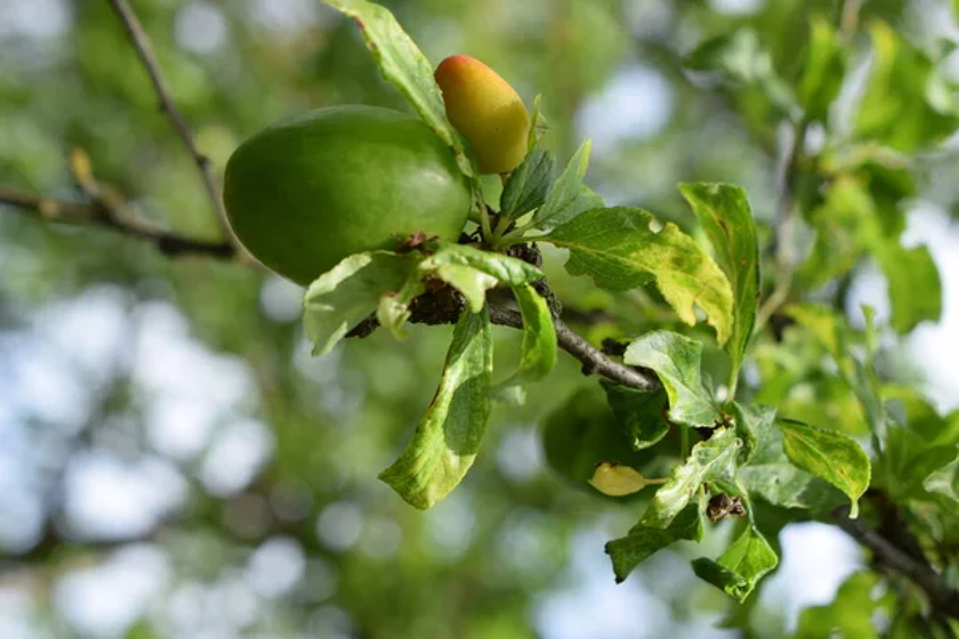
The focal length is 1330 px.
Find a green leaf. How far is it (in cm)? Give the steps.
Pixel: (731, 254)
Edge pixels: (718, 184), (734, 392)
Span in pixels = √((734 − 718)² + (392 − 184)²) = 209 px
True span ≈ 3.9 cm
Depth = focal length × true span / span in pixels = 1330 × 3.9 / 209 = 24.8 cm
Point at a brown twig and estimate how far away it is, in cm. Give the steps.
Pixel: (584, 352)
Edge pixels: (489, 307), (659, 387)
Span in pixels = √((659 − 489)² + (387 − 307)²) = 188 px
True span ≈ 3.2 cm
Depth = focal length × true span / span in pixels = 1330 × 3.2 / 188 = 22.6 cm
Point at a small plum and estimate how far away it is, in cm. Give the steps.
Pixel: (485, 112)
Edge pixels: (451, 56), (515, 166)
Span in pixels = √((515 − 451)² + (166 − 56)²) = 127 px
True span ≈ 2.2 cm
Depth = focal length × true span / span in pixels = 1330 × 2.2 / 127 = 23.0 cm
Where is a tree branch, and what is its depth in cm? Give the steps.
Pixel: (513, 318)
Edge pixels: (366, 318), (657, 379)
Span in pixels = √((657 − 366)² + (379 − 318)²) = 297 px
True span ≈ 5.1 cm
Depth = focal length × true span / span in pixels = 1330 × 5.1 / 297 = 22.8 cm
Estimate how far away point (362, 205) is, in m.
0.215
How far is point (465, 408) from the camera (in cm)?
22.9
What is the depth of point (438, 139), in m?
0.226
